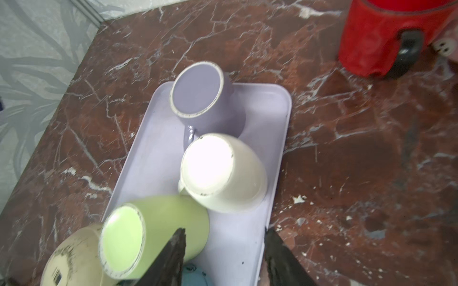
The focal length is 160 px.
(1) If the image is split into two equal columns numbered 0 and 1 from the right, which holds the pale green ceramic mug @ [140, 225], column 0 or column 1?
a) column 0
b) column 1
Solution: b
(2) To shift a zoomed-in viewing window from the red mug @ [390, 29] over to the lavender ceramic mug @ [205, 103], would the window move right or left?
a) left
b) right
Solution: a
(3) From the camera's viewpoint, on which side of the red mug @ [390, 29] is the white ceramic mug @ [223, 177] not located: left or right?
a) right
b) left
Solution: a
(4) The gripper is over the white ceramic mug @ [223, 177] and must go to the pale green ceramic mug @ [140, 225]. Which way across the image should it move, left or right?
a) left
b) right
Solution: a
